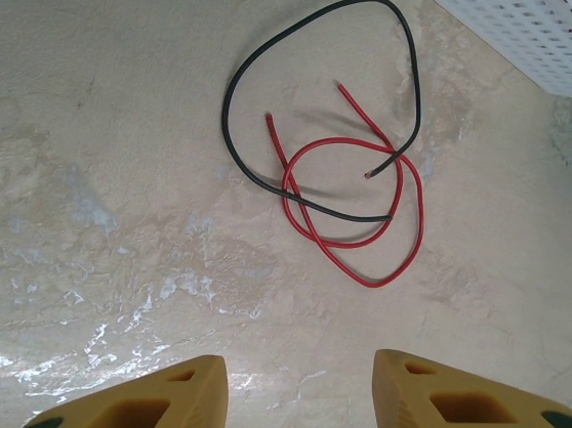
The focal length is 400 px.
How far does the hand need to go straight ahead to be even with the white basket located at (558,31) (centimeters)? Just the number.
19.4
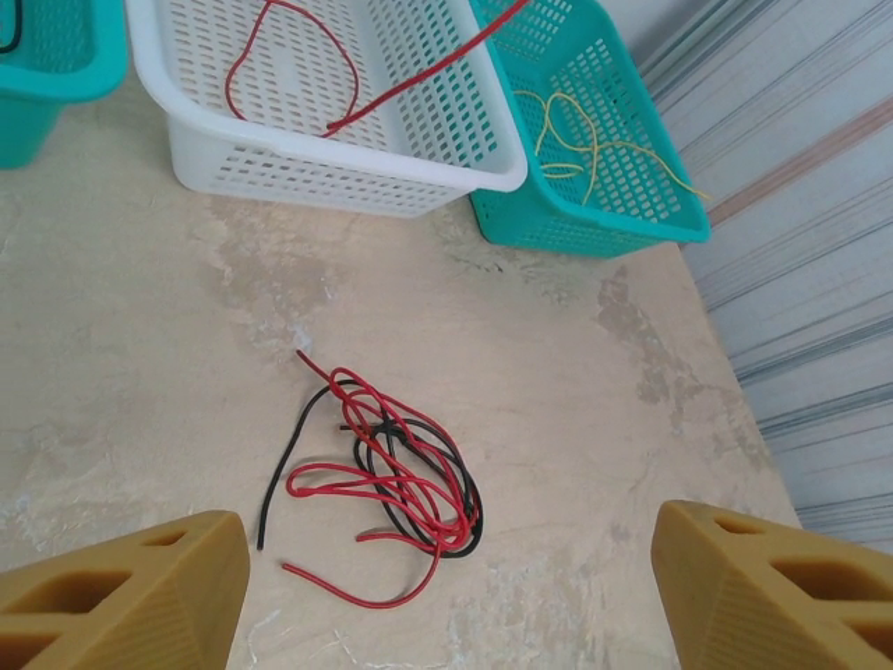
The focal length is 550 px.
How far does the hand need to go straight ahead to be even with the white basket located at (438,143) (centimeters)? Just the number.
41.6
